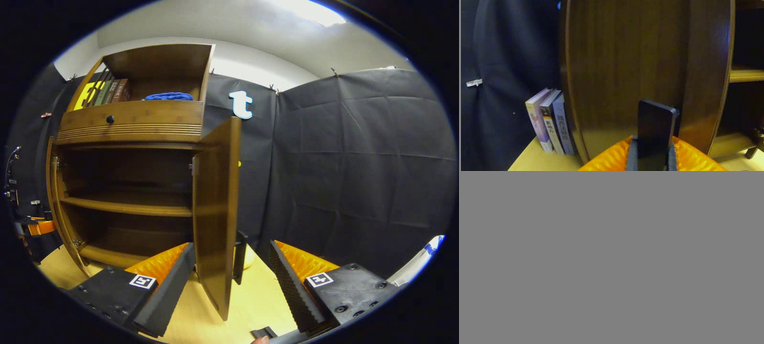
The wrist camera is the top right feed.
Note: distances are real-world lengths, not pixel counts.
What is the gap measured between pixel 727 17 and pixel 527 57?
842mm

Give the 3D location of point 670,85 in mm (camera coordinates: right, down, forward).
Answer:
(55, 0, 149)

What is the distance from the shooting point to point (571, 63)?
303mm

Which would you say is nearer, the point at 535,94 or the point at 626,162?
the point at 626,162

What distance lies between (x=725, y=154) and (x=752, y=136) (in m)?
0.14

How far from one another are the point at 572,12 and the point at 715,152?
57.0cm

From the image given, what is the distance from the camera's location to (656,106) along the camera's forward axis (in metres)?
0.10

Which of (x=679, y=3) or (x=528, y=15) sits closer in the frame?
(x=679, y=3)

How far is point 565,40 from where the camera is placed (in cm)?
29.1

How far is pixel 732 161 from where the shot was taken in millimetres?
428

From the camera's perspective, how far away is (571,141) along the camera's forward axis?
58.2 centimetres

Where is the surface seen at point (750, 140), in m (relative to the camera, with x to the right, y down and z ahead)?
(0.456, 0.250, 0.399)

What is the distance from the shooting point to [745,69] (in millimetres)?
357

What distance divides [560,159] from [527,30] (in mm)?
656

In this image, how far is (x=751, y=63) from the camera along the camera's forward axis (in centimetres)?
40.3

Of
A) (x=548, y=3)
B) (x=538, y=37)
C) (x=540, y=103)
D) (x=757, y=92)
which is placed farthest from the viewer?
(x=538, y=37)

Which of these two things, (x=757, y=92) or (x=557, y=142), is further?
(x=557, y=142)

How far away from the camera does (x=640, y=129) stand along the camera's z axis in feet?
0.40

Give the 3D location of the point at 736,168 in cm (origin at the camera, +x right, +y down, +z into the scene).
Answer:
(39.7, 36.3, 38.9)

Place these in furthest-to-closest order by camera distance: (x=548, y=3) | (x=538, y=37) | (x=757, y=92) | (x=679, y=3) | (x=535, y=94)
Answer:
(x=535, y=94) → (x=538, y=37) → (x=548, y=3) → (x=757, y=92) → (x=679, y=3)

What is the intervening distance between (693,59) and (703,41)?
20mm

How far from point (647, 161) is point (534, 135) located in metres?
1.03

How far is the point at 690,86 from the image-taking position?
0.443 feet
